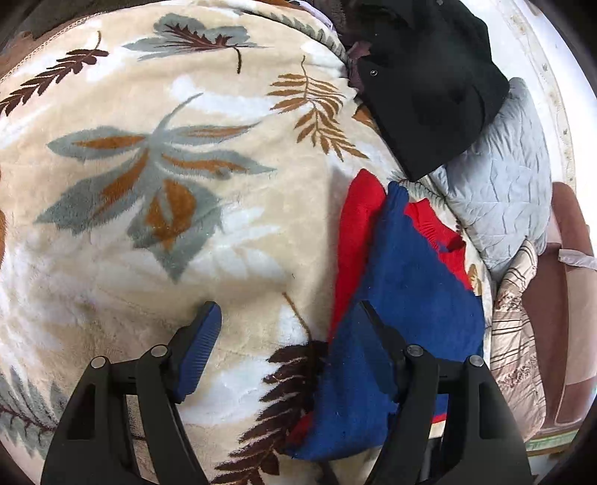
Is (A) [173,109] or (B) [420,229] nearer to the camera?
(A) [173,109]

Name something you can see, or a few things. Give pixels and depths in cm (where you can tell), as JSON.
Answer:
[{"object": "brown seat", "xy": [567, 299]}, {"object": "leaf-patterned blanket", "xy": [157, 231], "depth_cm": 10.8}, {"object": "black garment", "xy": [429, 86], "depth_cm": 22.2}, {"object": "pale grey quilted pillow", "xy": [500, 187]}, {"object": "striped cushion", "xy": [515, 336]}]

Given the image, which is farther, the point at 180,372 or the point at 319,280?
the point at 319,280

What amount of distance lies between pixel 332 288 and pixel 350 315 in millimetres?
35

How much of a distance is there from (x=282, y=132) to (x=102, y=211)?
5.78 inches

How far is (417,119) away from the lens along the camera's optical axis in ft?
0.835

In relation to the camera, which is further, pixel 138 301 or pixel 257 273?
pixel 257 273

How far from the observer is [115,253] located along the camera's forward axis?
9.2 cm

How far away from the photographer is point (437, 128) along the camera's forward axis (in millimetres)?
249

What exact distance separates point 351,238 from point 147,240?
13.6 cm

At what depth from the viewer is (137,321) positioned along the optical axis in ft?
0.294

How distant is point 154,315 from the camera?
0.094 meters

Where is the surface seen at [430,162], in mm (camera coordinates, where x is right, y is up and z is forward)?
(210, 120, 275)

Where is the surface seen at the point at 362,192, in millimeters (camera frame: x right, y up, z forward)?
(61, 42, 177)

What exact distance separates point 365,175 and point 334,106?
0.108 meters

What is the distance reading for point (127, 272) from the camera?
92 mm

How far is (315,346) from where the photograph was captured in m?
0.147

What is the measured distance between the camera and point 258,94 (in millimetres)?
184
